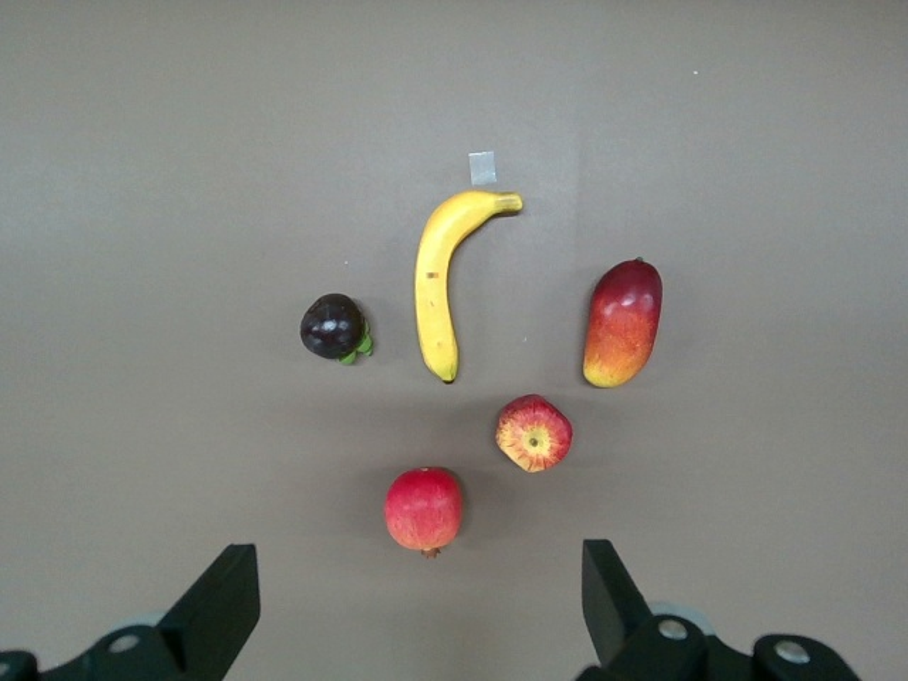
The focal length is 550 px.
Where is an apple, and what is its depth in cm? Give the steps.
Position in the image: (534, 433)
Edge pixels: (504, 407), (561, 458)
Span in the image = √((561 − 504)² + (458 − 407)²) = 76 px
Actual span ≈ 7.0 cm
Distance = focal length × actual span ÷ span in the image = 550 × 7.0 ÷ 76 = 50.7 cm
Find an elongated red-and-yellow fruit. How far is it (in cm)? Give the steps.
Position in the image: (626, 305)
Edge pixels: (616, 386), (630, 260)
Span in the image = √((630 − 616)² + (386 − 260)²) = 127 px
Actual span ≈ 11.5 cm
Distance = focal length × actual span ÷ span in the image = 550 × 11.5 ÷ 127 = 49.8 cm
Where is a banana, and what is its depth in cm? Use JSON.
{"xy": [468, 209], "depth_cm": 50.7}
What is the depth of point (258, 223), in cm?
54.8
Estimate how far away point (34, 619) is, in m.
0.626
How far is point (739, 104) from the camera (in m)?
0.508
